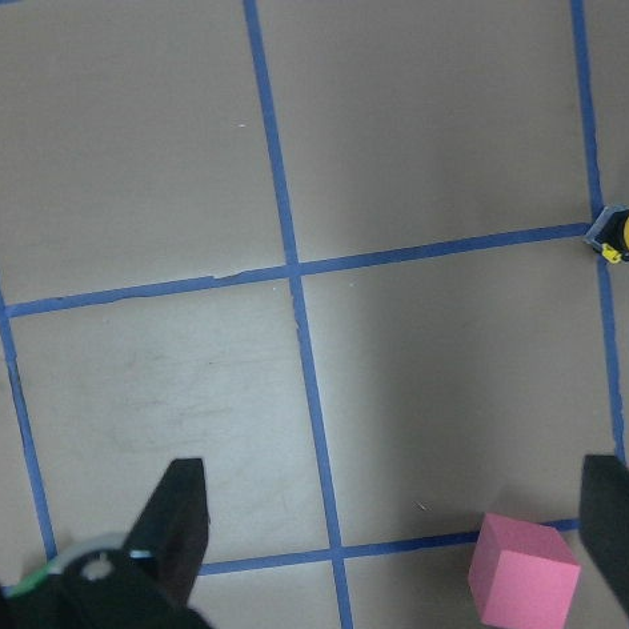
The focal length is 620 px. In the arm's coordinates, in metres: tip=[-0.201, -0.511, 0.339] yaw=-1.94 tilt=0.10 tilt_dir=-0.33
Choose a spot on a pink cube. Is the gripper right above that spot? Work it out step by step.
Pink cube: pixel (525, 569)
Spot straight below the gripper: (374, 323)
Error right in the image: about 0.106 m
Error up in the image: about -0.175 m
Image right, in the arm's axes = (cos(yaw), sin(yaw)) = (cos(-1.94), sin(-1.94)) = (-0.361, -0.933)
Image up, in the arm's axes = (-sin(yaw), cos(yaw)) = (0.933, -0.361)
Move = error right * image right + error up * image up = 0.106 * (-0.361, -0.933) + (-0.175) * (0.933, -0.361) = (-0.202, -0.036) m
Goal = tip + move = (-0.201, -0.511) + (-0.202, -0.036) = (-0.403, -0.547) m
Length of the move = sqrt((-0.202)^2 + (-0.036)^2) = 0.205 m
Lined up (within 0.02 m)? 0.205 >= 0.02, so no
